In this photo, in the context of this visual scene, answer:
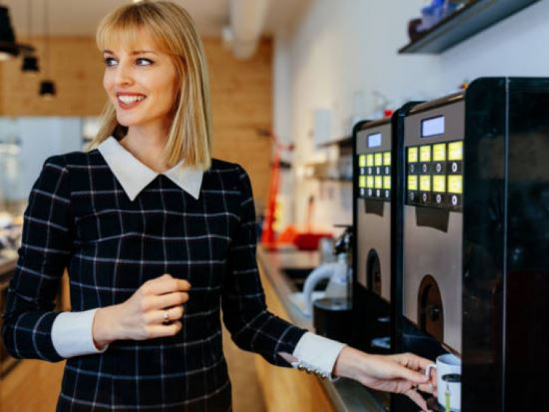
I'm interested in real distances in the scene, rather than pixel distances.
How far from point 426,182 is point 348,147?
9.92 ft

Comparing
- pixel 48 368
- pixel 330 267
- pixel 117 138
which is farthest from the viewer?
pixel 48 368

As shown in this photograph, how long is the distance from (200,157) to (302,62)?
5.31 meters

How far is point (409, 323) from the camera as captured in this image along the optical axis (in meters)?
1.20

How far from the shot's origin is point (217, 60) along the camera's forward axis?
810cm

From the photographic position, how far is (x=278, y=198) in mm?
6594

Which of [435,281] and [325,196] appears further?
[325,196]

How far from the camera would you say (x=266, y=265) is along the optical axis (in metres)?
3.89

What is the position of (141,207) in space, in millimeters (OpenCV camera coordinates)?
(-238, 2, 1224)

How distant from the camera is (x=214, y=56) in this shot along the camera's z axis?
8093 millimetres

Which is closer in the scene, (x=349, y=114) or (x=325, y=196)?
(x=349, y=114)

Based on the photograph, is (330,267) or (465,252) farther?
(330,267)

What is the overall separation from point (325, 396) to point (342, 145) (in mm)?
2566

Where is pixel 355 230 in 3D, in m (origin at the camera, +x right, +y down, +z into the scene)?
(0.17, 0.05, 1.46)

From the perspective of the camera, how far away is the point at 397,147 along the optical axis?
1153 millimetres

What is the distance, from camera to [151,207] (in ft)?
4.04

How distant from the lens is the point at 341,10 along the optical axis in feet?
14.7

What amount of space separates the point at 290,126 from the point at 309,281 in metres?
5.63

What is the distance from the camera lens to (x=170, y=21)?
47.7 inches

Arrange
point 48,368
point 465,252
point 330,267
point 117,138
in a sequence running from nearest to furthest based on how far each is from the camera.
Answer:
point 465,252, point 117,138, point 330,267, point 48,368

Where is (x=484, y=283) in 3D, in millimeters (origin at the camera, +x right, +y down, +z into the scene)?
(272, 100, 887)

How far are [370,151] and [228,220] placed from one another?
1.02ft

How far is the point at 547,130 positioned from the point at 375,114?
2.09 m
